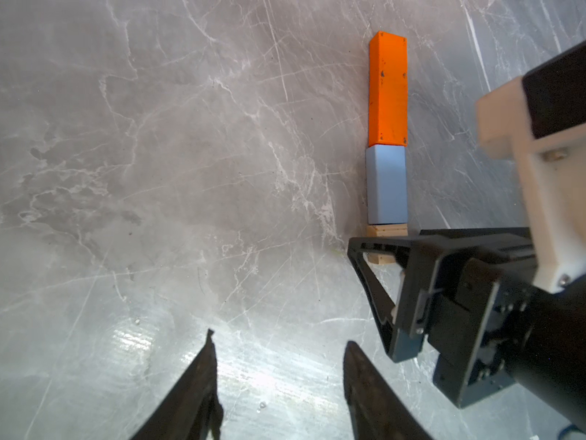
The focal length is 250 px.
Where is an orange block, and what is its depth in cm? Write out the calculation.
Pixel: (389, 46)
Edge pixels: (387, 144), (388, 33)
Apparent size = sqrt((388 - 387)^2 + (144 - 33)^2) = 111 px
Actual size ≈ 8.8 cm
Distance from the camera = focal length * actual size / apparent size = 250 * 8.8 / 111 = 19.8 cm
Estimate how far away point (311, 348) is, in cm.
19.2
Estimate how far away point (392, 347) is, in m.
0.132
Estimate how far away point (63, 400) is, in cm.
14.9
